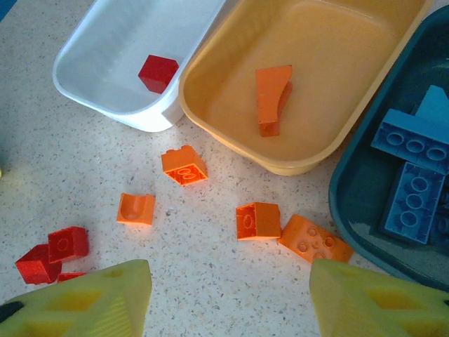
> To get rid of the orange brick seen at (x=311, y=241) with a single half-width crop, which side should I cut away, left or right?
Right
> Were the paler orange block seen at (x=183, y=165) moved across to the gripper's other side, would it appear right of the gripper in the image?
Yes
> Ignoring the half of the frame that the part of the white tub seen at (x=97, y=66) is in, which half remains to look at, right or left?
Right
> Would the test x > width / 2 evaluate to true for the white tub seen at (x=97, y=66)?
No
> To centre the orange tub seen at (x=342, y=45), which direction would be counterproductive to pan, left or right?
Left
